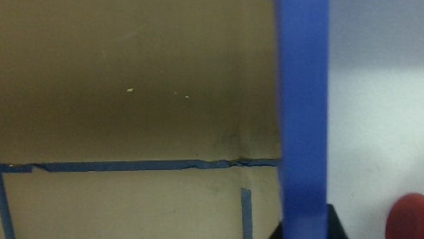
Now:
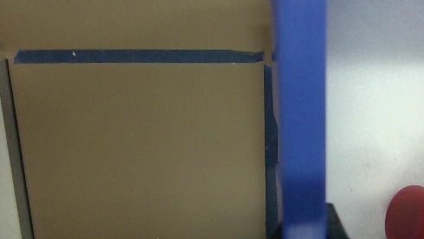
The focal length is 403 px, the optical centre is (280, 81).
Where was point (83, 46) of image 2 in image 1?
out of view
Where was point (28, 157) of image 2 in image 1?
out of view
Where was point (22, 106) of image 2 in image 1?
out of view
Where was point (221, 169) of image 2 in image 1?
out of view
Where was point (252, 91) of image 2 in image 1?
out of view
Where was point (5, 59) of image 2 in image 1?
out of view
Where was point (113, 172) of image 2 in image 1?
out of view
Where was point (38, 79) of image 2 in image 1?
out of view
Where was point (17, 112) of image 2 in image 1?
out of view
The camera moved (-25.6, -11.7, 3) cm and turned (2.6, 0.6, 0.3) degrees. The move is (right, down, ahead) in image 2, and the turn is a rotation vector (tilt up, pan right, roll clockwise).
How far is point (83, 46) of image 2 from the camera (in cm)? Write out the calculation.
Same point in image 1: out of view, so can't triangulate
Estimated depth ≈ 29.3 cm
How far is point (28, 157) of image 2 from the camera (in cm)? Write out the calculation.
Same point in image 1: out of view, so can't triangulate
Estimated depth ≈ 30.8 cm
